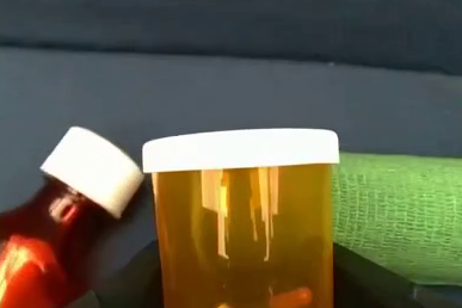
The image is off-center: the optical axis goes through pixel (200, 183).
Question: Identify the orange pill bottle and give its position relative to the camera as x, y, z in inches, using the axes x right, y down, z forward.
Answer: (0.3, 0.6, 3.1)

